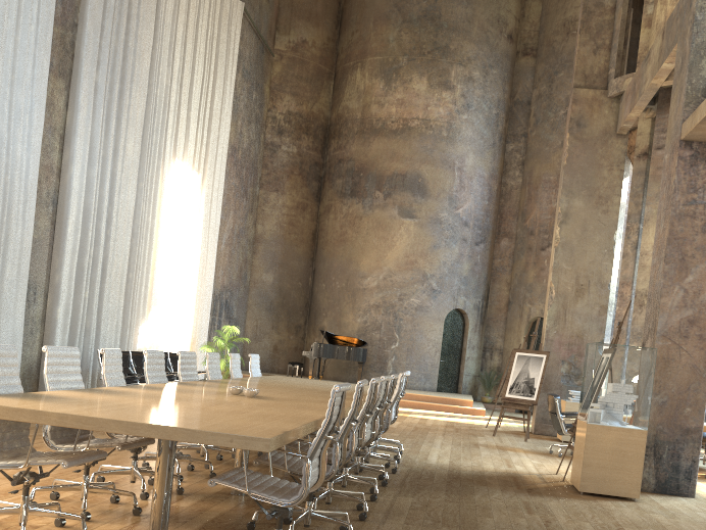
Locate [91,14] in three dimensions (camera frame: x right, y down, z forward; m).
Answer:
(-3.72, -3.52, 13.26)

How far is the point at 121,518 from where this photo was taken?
5.44 metres

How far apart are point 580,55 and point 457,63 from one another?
23.9 feet

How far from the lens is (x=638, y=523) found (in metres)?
7.44

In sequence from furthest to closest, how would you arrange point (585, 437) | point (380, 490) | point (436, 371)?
point (436, 371) > point (585, 437) > point (380, 490)

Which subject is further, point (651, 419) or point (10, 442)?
point (651, 419)

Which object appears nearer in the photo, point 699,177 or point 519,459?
point 699,177

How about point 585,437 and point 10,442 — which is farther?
point 585,437

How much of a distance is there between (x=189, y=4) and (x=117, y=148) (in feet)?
14.0

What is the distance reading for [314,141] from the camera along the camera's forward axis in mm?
25722

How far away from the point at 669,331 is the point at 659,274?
2.19 ft

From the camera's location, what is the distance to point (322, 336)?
80.6 ft

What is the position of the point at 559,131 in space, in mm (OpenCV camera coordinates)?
(5442, -3472, 24314)

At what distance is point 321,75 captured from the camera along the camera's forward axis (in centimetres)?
2590

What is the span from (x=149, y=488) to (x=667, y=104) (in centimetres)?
1265

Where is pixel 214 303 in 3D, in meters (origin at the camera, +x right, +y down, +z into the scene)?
(-3.27, 0.93, 21.21)

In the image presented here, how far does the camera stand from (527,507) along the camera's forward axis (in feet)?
25.2

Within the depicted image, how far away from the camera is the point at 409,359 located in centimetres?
2352

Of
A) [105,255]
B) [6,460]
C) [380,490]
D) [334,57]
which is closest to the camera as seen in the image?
[6,460]

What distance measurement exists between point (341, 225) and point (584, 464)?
1628 centimetres

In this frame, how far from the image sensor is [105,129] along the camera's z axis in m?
14.1

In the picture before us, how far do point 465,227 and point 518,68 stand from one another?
16.4 feet

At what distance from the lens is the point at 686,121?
32.4 feet
